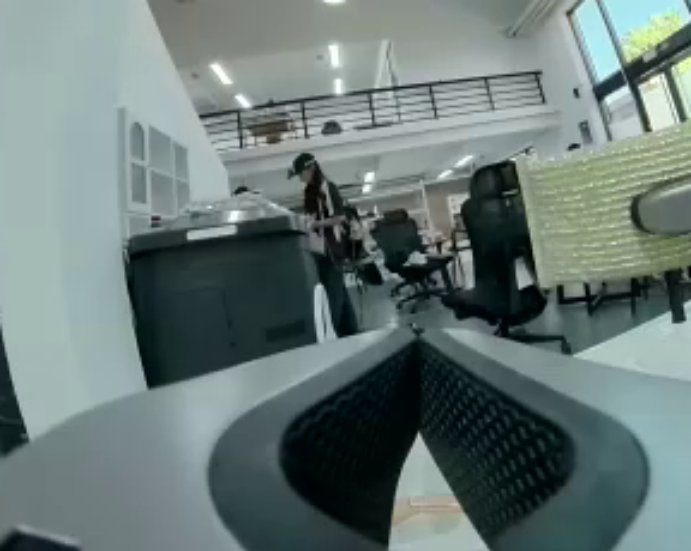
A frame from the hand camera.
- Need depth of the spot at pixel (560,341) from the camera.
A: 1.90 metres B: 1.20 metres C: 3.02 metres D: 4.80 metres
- A
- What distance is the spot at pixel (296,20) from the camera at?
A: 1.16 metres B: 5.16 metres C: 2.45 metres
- B
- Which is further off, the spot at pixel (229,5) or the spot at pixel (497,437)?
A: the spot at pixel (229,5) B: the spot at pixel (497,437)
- A
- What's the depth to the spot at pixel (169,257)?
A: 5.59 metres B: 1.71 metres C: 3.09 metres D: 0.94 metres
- D
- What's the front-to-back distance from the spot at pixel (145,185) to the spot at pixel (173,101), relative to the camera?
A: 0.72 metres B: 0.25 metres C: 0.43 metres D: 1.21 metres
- A
